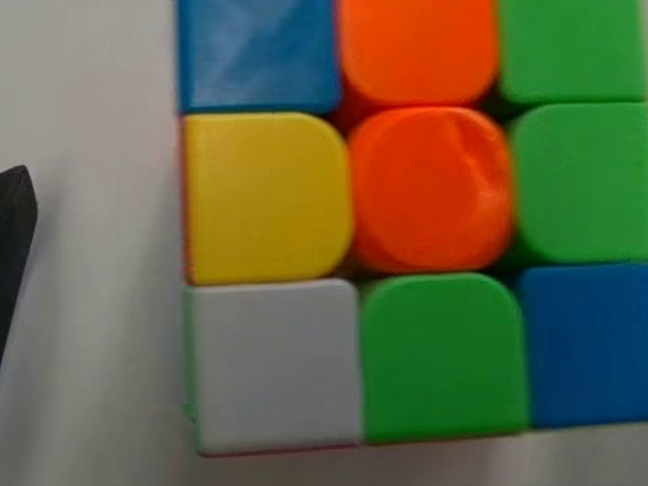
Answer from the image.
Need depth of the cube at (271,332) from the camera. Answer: Depth: 8.5 cm.
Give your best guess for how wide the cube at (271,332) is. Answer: Around 1.8 cm, I'd say.
